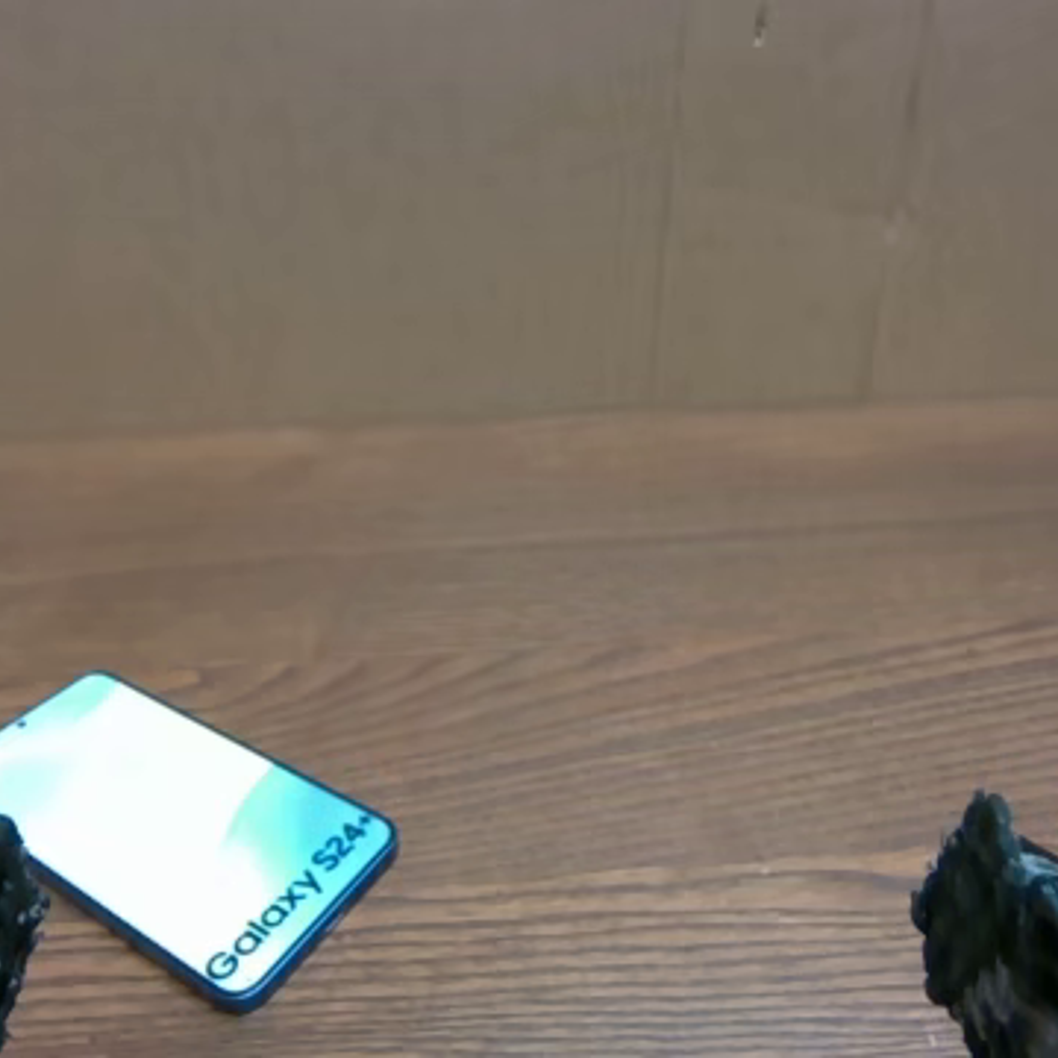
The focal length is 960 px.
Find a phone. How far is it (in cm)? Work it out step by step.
Location: (186, 836)
Edges: (96, 911), (223, 735)
Span in the image = √((223 − 96)² + (911 − 735)²) = 217 px
Physical span ≈ 7.1 cm
Depth = focal length × physical span / span in the image = 960 × 7.1 / 217 = 31.4 cm
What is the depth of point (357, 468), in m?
0.556
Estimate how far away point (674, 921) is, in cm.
28.7
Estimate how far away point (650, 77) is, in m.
0.538
